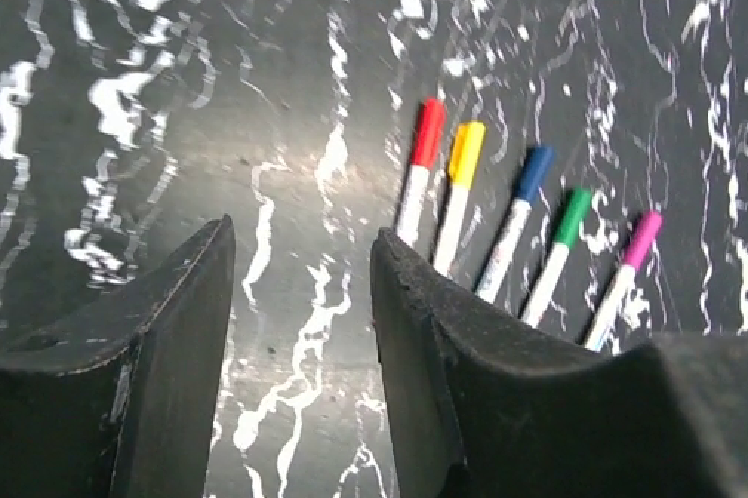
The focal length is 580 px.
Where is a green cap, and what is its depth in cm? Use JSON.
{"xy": [569, 228], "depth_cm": 36.7}
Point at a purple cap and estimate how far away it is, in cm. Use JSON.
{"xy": [650, 221], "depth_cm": 38.4}
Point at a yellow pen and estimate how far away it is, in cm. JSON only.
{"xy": [470, 137], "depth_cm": 35.5}
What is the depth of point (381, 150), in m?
0.352
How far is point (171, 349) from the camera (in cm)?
9.0
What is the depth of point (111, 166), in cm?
31.5
